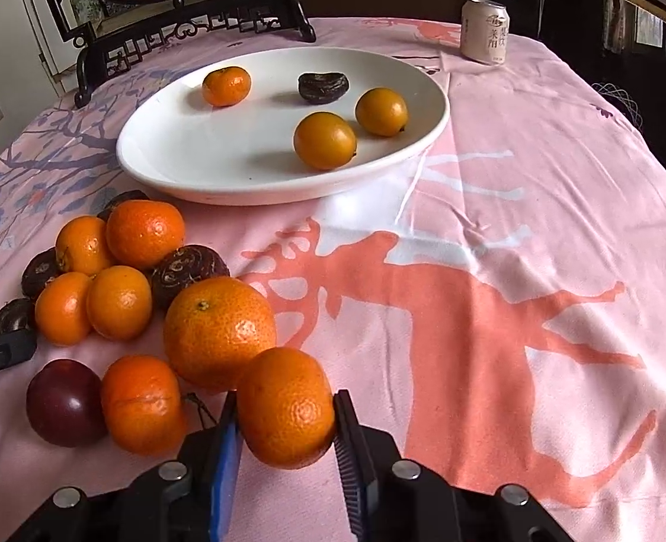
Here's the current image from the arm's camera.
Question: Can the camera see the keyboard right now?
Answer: No.

Question: Find a tangerine. Give the pixel, then the depth in centimetres. If something is missing from the image, reply skip.
Answer: 287,406, 9.5 cm

Question: When you look at this picture and think about how far things are from the camera, which would you say is nearer, the white plate @ 178,148 or point 461,472? If something is missing from the image, reply skip.
Answer: Point 461,472.

